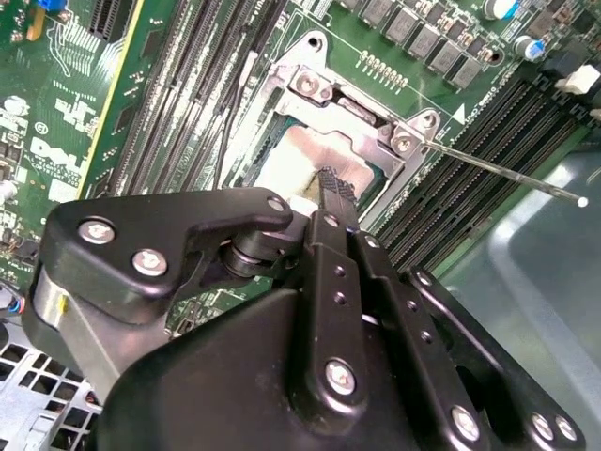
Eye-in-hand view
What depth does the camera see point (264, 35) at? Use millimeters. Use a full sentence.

Point (264, 35) is at a depth of 136 millimeters.

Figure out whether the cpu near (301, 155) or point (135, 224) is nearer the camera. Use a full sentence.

Of point (135, 224) and the cpu near (301, 155), the lower depth value goes to point (135, 224).

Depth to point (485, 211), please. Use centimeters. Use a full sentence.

The camera sees point (485, 211) at a depth of 17.3 centimeters.

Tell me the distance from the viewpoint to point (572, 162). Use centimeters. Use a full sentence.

The depth of point (572, 162) is 16.1 centimeters.

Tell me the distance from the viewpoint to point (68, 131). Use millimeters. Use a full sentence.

Measured from the camera, point (68, 131) is 158 millimeters away.

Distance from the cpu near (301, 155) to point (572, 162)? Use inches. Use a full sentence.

The estimated distance from the cpu near (301, 155) to point (572, 162) is 4.7 inches.

